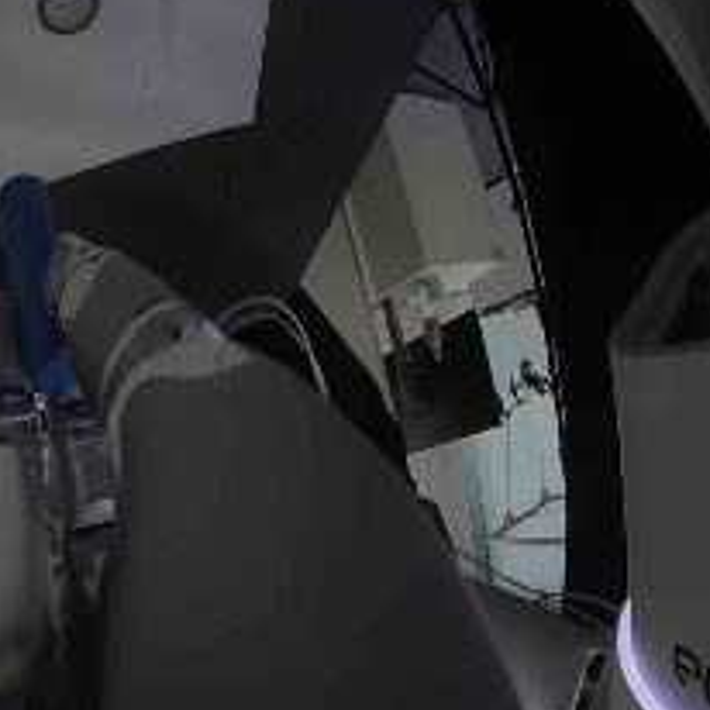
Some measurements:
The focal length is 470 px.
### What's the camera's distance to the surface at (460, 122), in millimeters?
The camera is 1819 mm from the surface at (460, 122).

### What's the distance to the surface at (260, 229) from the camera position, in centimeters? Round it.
I'd estimate 40 cm.

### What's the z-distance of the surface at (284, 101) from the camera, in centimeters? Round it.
Its depth is about 25 cm.

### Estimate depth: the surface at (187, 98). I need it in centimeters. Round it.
About 21 cm.

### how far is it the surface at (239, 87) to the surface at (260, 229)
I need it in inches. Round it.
Approximately 7 in.

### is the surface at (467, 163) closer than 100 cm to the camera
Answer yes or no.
No

